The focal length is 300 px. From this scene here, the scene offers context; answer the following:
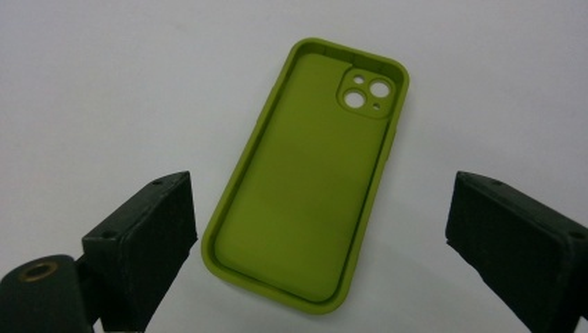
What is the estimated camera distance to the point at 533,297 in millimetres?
68

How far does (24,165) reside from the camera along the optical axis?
0.181m

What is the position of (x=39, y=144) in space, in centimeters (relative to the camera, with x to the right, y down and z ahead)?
(-15.8, -1.3, 18.6)

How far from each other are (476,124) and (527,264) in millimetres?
137

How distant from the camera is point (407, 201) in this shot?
16.7cm

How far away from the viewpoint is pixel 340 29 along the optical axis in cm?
21.1

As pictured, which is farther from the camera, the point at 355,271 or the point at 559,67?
the point at 559,67

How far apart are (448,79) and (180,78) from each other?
17.6 centimetres

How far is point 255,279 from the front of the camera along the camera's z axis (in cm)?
15.4

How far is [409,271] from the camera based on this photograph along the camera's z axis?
0.154 meters

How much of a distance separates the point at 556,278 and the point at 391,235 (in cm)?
10.0

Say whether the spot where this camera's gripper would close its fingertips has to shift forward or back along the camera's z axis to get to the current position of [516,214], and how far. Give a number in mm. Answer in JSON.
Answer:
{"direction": "back", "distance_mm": 41}

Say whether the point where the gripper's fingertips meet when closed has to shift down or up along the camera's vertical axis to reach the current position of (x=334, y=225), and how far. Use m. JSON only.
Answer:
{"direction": "down", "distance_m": 0.025}

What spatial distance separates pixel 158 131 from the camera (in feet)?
0.613

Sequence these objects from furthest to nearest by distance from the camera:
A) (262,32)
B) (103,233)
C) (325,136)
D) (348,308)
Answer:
(262,32)
(325,136)
(348,308)
(103,233)

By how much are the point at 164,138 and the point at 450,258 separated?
176 millimetres

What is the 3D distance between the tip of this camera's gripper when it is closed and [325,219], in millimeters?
57

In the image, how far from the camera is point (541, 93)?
0.189 meters

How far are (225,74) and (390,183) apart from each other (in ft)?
0.415

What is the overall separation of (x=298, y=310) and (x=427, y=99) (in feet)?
0.479

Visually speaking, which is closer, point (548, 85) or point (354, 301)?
point (354, 301)

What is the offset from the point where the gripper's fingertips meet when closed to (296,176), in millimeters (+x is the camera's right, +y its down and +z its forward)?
(-7, 0, 61)

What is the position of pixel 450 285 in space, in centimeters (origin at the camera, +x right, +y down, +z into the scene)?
(7.9, 6.0, 15.1)

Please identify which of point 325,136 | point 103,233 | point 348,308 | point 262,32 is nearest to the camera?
point 103,233

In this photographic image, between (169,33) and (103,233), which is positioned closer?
(103,233)

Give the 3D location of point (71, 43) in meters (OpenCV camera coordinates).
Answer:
(-0.158, -0.087, 0.213)

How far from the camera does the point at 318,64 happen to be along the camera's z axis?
198 mm
